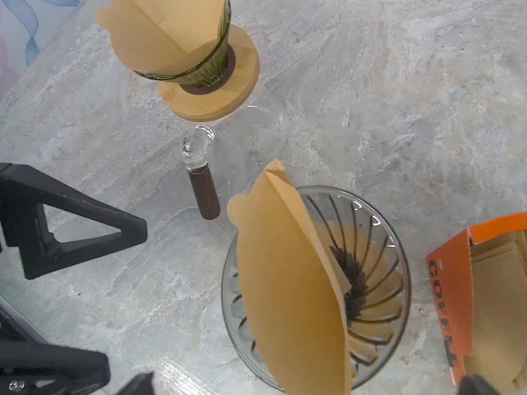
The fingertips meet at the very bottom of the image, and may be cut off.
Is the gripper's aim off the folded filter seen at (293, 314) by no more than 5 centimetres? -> Yes.
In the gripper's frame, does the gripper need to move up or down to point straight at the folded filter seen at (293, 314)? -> Down.
